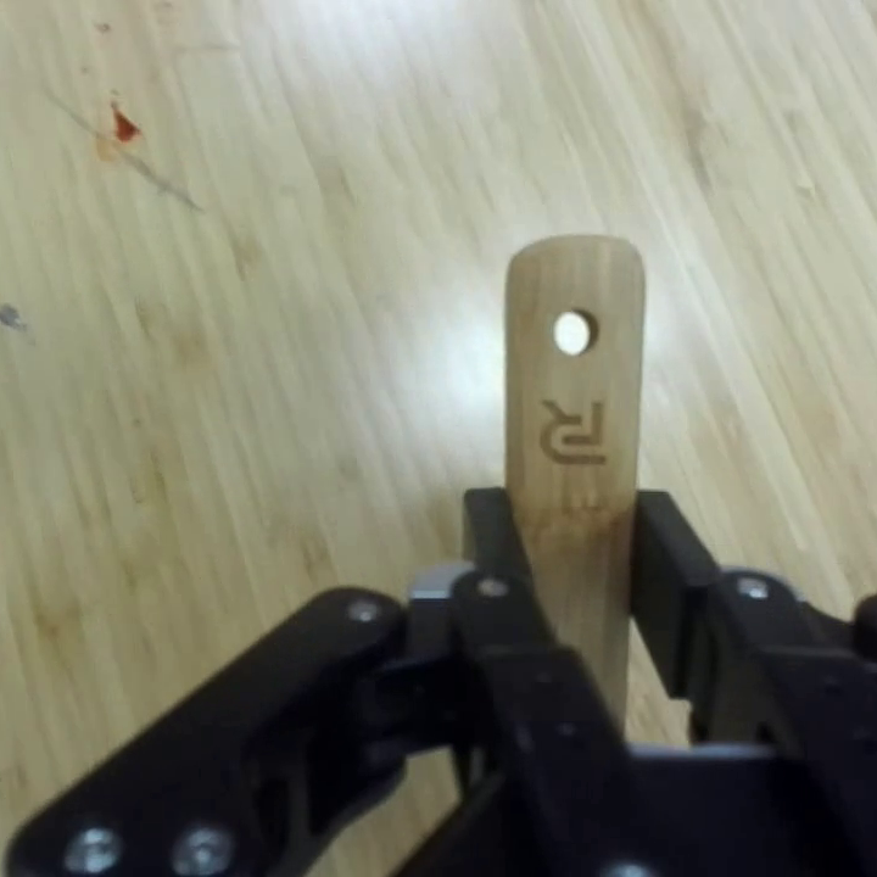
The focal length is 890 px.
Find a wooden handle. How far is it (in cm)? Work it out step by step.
Location: (575, 278)
Edge pixels: (506, 475), (636, 475)
Size in pixels = 636 - 506 = 130 px
Physical size ≈ 2.3 cm
Distance from the camera = focal length × physical size / size in pixels = 890 × 2.3 / 130 = 15.7 cm
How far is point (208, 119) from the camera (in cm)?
27.9
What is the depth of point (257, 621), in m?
0.246
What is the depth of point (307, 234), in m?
0.271
